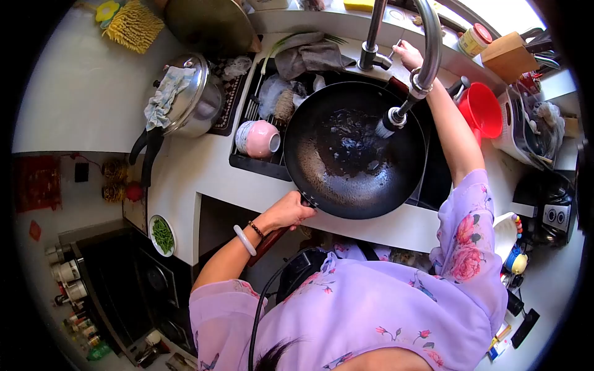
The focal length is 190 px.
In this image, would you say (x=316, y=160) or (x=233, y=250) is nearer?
(x=233, y=250)

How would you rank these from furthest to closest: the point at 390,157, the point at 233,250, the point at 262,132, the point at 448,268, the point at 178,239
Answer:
the point at 178,239 > the point at 262,132 > the point at 390,157 > the point at 233,250 > the point at 448,268

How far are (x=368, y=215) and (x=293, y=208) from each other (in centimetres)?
18.0

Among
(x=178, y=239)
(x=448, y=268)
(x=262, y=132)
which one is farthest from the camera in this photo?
(x=178, y=239)

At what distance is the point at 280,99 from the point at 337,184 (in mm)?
328

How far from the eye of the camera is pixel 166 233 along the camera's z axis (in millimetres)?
623

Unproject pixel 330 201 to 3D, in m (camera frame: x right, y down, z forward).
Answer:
(0.072, 0.035, 0.475)

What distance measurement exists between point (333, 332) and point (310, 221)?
1.242 ft

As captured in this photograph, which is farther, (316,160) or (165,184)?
(165,184)

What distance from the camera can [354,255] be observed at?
526 mm

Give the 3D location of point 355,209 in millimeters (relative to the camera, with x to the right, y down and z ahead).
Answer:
(133, 55, 456)

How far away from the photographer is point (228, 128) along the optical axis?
0.56 m

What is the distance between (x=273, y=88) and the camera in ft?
1.86

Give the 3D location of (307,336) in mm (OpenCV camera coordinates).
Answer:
(7, 175, 174)

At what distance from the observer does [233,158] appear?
0.57m

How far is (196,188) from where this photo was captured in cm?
61.9

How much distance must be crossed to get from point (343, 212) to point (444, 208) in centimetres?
24.1

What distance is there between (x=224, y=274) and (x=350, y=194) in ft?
1.19

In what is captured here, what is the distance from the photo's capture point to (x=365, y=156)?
0.51 m

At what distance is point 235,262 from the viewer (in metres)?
0.32

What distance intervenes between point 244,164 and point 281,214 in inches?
9.69

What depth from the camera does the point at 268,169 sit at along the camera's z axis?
1.797ft

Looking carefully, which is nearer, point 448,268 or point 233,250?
point 448,268
